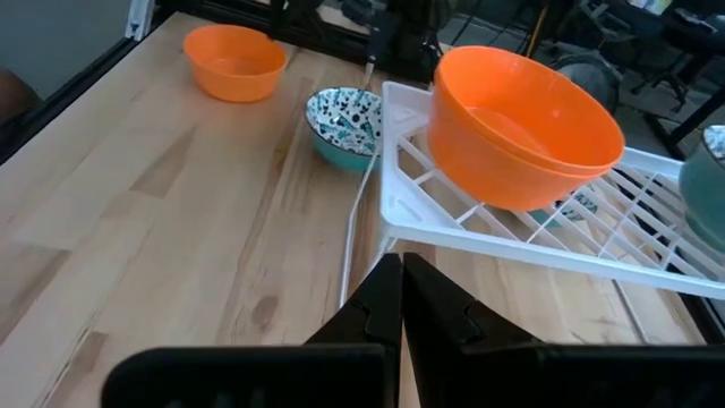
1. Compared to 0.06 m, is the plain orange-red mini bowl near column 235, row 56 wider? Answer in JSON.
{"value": true}
